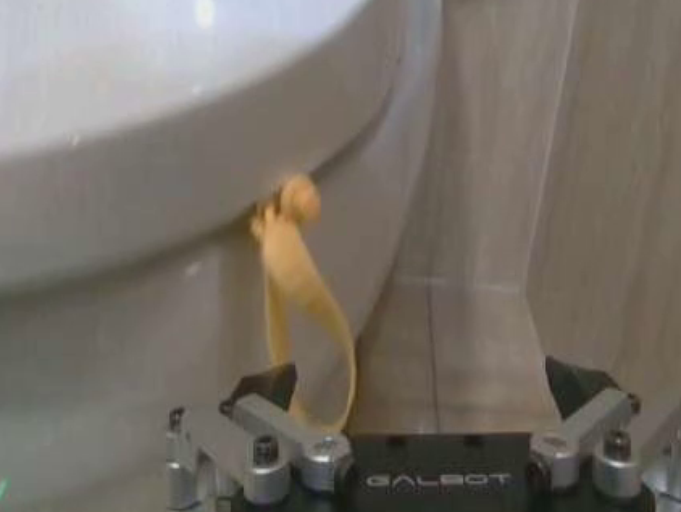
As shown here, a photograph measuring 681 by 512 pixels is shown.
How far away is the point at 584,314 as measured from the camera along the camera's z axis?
0.711m

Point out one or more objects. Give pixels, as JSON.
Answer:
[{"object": "yellow strap", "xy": [300, 301]}]

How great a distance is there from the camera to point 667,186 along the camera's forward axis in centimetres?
53.2

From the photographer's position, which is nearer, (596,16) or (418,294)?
(596,16)

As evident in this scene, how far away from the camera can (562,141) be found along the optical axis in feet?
2.650

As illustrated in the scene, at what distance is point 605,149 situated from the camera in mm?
685

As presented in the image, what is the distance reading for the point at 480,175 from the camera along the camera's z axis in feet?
2.764

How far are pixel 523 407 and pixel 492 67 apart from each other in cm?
39.1

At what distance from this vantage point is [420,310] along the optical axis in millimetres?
883

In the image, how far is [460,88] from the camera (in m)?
0.808

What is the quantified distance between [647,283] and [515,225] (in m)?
0.313

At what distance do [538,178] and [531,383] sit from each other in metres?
0.250

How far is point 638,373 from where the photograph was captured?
56.7 centimetres

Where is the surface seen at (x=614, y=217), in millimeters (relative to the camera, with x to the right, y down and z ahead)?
(361, -38, 652)

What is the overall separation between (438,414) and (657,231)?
1.132ft

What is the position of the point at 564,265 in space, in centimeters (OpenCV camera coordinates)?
(35.8, 1.2, 80.4)
